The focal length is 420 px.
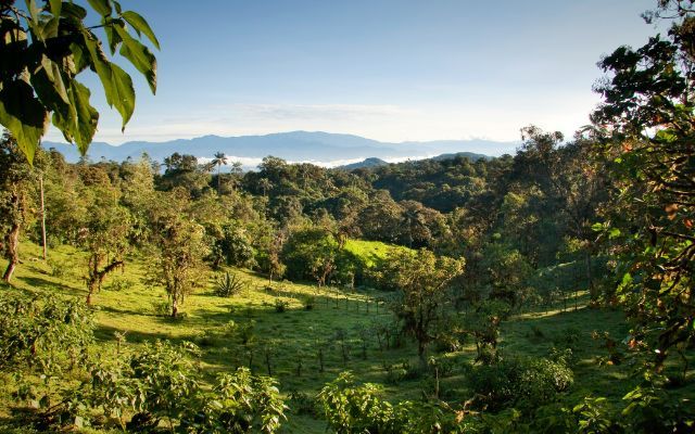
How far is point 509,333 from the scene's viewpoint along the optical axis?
2100cm

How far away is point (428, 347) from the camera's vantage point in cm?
2033

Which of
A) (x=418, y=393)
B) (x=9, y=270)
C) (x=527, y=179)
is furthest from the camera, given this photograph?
(x=527, y=179)

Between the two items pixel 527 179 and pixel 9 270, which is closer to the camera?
pixel 9 270

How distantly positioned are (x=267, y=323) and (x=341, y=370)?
856cm

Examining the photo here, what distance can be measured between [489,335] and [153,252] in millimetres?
15699

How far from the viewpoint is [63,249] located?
2852 cm

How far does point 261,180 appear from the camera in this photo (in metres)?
79.1

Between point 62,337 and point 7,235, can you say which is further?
point 7,235

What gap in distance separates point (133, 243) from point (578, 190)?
33.0 metres

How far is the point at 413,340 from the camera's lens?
22.1m

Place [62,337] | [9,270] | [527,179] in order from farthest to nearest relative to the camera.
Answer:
1. [527,179]
2. [9,270]
3. [62,337]

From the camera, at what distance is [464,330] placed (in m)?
16.5

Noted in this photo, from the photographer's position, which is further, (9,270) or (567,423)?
(9,270)

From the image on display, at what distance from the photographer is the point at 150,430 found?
4699 millimetres

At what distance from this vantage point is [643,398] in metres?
2.58

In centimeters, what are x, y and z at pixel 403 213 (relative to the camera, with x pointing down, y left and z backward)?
(-53, -783, -5872)

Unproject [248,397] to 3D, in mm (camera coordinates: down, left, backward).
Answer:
(1786, 981, -4141)

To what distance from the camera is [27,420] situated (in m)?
6.41

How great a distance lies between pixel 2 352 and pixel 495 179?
4171cm

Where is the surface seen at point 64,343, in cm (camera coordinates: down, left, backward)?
(241, 538, -797)

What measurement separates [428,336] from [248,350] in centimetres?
748

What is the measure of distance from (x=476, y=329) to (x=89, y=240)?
670 inches
